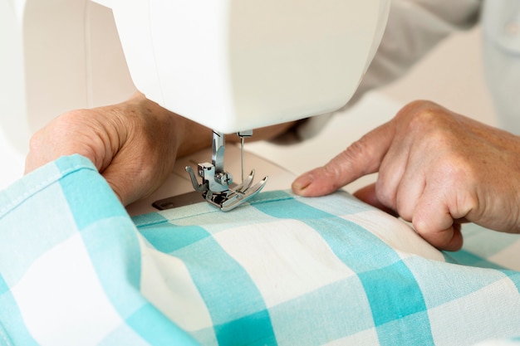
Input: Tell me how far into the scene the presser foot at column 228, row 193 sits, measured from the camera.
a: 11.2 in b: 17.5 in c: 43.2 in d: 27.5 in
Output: b
